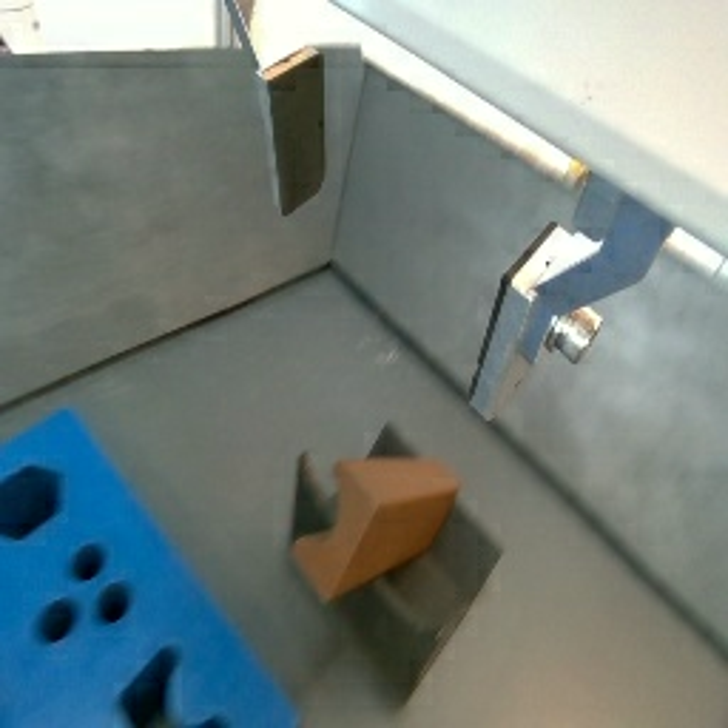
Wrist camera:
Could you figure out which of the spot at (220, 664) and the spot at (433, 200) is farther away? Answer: spot at (433, 200)
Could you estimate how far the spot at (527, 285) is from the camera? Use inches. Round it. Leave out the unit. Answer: 4
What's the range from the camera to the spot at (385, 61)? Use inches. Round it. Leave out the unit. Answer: 26
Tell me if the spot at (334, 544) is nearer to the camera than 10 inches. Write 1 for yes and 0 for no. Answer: 1
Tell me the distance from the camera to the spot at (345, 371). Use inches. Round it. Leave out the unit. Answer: 18
